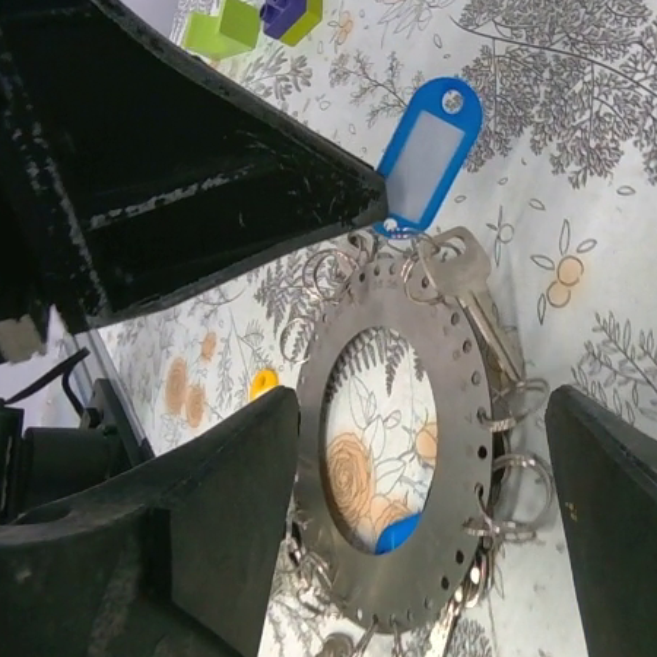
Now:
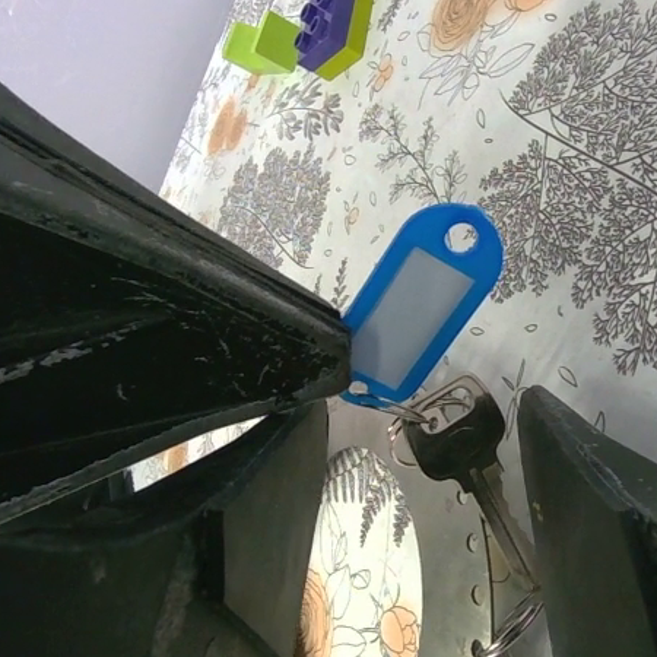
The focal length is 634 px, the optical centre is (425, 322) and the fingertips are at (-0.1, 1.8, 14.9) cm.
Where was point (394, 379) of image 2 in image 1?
[416, 213]
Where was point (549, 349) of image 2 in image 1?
[519, 191]
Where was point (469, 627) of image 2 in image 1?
[475, 436]
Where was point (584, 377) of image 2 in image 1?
[549, 200]
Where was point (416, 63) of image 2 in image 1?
[373, 12]
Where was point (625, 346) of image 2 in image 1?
[576, 169]
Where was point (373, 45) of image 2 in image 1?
[330, 8]
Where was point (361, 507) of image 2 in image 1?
[383, 366]
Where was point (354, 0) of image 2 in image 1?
out of view
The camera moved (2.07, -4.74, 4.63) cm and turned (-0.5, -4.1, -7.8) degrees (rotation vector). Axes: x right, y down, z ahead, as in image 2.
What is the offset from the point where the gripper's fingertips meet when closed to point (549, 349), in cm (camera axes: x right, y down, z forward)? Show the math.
Match in image 1: (519, 191)
Lens distortion: small
With the camera's turn undone = (519, 191) rotated by (0.5, 4.1, 7.8) degrees = (584, 201)
Parallax in y = 201 - 349 = -148 px
Pixels from centre = 201 - 322 = -121 px
Depth = (focal length * move down - pixels from centre * move ahead) / parallax = (634 * (-4.74) - (-121) * 4.63) / (-148) = (-3005.16 - (-560.23)) / (-148) = -2444.93 / (-148) = 16.5 cm
Right of the camera = (x - centre x) * depth / focal length = (549 - 425) * 16.5 / 634 = 3.2 cm
Down from the camera = (y - centre y) * depth / focal length = (349 - 322) * 16.5 / 634 = 0.7 cm
Offset = (right, down, depth) - fingertips = (3.2, 0.7, 16.5) - (-0.1, 1.8, 14.9) = (3.3, -1.1, 1.6) cm
Between the fingers? no
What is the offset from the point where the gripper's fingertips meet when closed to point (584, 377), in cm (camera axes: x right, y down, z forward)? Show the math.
Match in image 1: (549, 200)
Lens distortion: small
With the camera's turn undone = (549, 200) rotated by (0.5, 4.1, 7.8) degrees = (613, 213)
Parallax in y = 213 - 377 = -164 px
Pixels from centre = 213 - 322 = -109 px
Depth = (focal length * move down - pixels from centre * move ahead) / parallax = (634 * (-4.74) - (-109) * 4.63) / (-164) = (-3005.16 - (-504.67)) / (-164) = -2500.49 / (-164) = 15.2 cm
Right of the camera = (x - centre x) * depth / focal length = (584 - 425) * 15.2 / 634 = 3.8 cm
Down from the camera = (y - centre y) * depth / focal length = (377 - 322) * 15.2 / 634 = 1.3 cm
Offset = (right, down, depth) - fingertips = (3.8, 1.3, 15.2) - (-0.1, 1.8, 14.9) = (3.9, -0.5, 0.3) cm
Between the fingers? maybe
